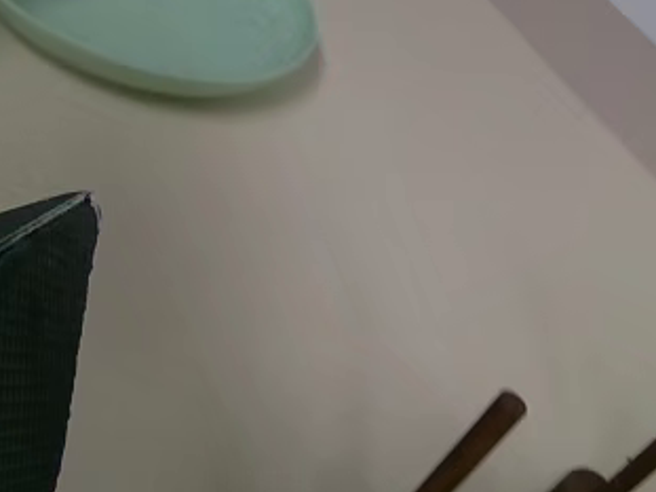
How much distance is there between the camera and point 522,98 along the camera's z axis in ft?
1.86

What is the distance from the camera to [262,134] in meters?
0.41

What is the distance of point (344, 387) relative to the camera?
31.6 centimetres

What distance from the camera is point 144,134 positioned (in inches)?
14.56

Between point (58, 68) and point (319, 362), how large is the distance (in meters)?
0.18

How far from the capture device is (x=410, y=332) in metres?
0.35

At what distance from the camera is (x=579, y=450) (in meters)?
0.34

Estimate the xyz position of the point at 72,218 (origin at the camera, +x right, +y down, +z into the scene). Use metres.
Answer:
(-0.029, -0.003, 0.093)

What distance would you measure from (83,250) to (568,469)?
0.28 m

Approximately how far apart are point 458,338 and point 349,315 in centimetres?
5.1

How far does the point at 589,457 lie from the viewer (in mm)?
340

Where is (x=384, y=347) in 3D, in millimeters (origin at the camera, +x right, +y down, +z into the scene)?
(23, 40, 339)

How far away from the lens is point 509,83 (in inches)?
22.77

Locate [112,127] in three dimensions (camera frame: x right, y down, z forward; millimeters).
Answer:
(-95, -52, 364)

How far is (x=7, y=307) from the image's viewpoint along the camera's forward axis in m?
0.07

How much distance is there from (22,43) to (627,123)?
432mm

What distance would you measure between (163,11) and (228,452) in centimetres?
26.8
